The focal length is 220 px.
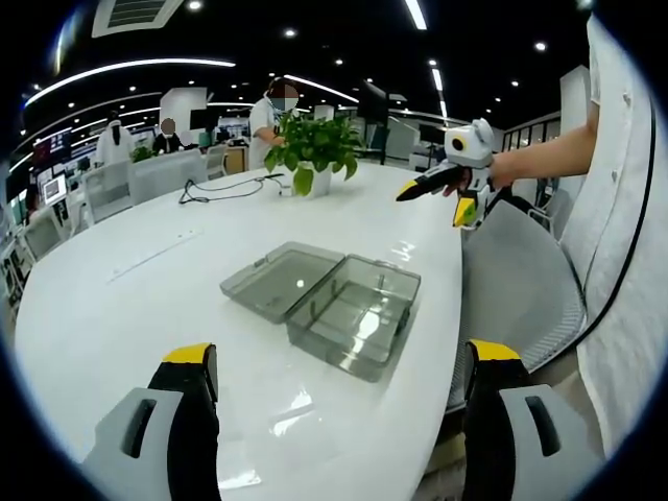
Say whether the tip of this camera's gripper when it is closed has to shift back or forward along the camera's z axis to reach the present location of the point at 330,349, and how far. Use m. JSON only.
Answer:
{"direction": "forward", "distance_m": 0.079}

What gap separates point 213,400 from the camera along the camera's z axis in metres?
0.063

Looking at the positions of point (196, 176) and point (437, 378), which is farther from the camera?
point (196, 176)

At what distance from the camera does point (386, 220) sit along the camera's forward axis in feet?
1.962

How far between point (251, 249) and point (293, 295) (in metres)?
0.191

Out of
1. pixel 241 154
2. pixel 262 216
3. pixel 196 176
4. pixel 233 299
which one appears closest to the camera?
pixel 233 299

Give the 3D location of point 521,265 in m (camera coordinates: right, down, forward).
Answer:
(0.279, 0.025, 0.249)

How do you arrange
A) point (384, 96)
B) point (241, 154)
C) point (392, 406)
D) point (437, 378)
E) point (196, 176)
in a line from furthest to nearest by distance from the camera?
point (241, 154) → point (384, 96) → point (196, 176) → point (437, 378) → point (392, 406)

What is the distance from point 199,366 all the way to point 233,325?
0.200 m

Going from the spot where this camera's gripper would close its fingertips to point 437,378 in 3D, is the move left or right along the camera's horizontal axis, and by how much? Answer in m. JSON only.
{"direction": "right", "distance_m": 0.107}

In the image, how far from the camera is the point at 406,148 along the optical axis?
5183 millimetres

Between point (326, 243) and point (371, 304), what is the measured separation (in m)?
0.190

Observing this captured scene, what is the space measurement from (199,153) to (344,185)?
827mm

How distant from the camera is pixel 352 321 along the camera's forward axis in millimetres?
271

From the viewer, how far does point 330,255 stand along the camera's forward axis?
1.151ft

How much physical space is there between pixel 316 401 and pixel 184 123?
19.303 feet

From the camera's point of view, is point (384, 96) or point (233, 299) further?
point (384, 96)

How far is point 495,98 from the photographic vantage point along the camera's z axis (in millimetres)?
3285

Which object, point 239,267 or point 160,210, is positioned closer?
point 239,267

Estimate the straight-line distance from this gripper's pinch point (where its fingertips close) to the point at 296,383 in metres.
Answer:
0.116

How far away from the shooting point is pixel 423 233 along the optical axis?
1.784ft

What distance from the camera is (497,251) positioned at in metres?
0.333

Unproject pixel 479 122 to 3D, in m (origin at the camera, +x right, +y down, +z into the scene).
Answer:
(0.212, -0.190, 0.239)

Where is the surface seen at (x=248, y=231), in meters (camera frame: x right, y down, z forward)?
(-0.210, -0.042, 0.485)

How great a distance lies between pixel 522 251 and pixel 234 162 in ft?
16.237

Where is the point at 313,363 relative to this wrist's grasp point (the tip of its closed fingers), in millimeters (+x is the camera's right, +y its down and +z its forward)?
(-31, 65, 98)

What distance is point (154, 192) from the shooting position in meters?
0.776
